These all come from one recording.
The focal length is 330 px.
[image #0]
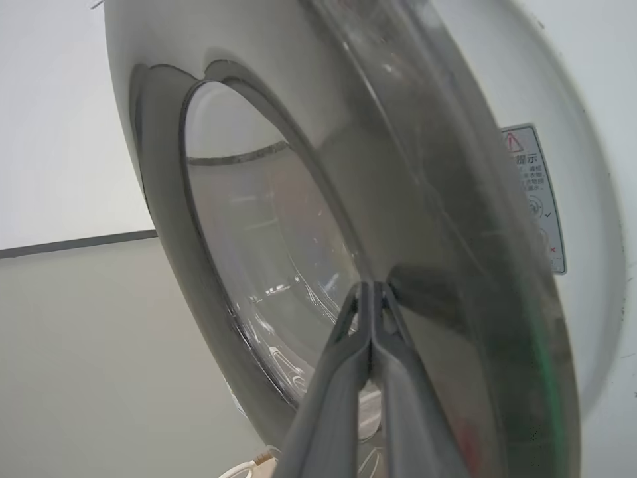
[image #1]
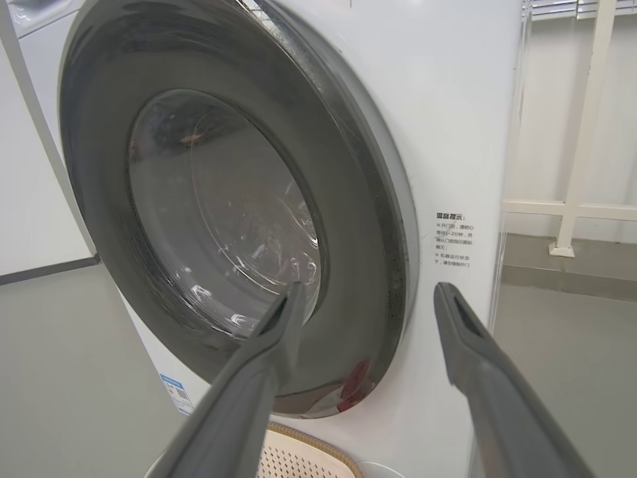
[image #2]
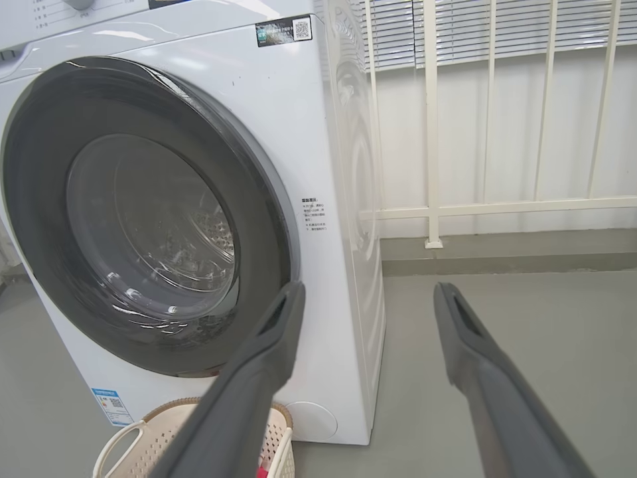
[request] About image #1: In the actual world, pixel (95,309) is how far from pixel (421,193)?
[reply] 1412 mm
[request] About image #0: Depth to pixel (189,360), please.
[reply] 884 mm
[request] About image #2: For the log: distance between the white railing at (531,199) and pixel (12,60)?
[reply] 1517 mm
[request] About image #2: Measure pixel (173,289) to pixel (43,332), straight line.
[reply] 1112 mm
